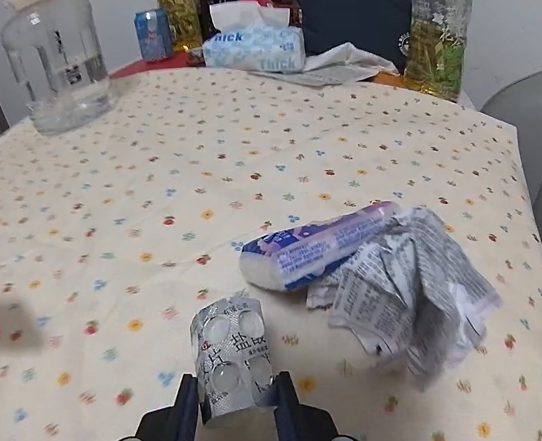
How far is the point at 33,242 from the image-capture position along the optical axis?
8.28 inches

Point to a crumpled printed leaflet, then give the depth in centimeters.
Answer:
(406, 291), 11.9 centimeters

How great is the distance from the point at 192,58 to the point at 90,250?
19.95 inches

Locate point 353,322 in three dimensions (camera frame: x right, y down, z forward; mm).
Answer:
(38, 44, 146)

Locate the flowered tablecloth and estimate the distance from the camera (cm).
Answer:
(178, 180), 25.1 cm

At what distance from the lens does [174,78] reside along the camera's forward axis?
45.2cm

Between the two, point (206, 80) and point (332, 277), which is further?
point (206, 80)

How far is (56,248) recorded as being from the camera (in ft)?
0.667

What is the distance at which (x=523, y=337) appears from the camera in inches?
5.81

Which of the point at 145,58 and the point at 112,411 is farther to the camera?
the point at 145,58

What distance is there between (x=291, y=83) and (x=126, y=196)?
26.6 cm

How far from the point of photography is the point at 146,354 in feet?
0.475

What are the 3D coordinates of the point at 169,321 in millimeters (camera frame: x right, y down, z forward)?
(-50, 49, 159)

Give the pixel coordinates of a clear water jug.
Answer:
(55, 73)

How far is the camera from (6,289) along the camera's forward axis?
0.579 ft

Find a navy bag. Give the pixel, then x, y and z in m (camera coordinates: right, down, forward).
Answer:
[356,18], at (0.139, -0.324, 0.461)

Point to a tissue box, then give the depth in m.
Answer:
[253, 46], 0.435 m

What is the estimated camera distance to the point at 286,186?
0.243 meters

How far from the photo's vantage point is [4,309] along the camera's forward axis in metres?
0.164

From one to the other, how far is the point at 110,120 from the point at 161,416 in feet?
1.218

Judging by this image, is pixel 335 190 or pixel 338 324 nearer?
pixel 338 324

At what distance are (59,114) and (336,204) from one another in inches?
13.72

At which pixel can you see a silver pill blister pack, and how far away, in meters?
(233,353), 0.110 meters
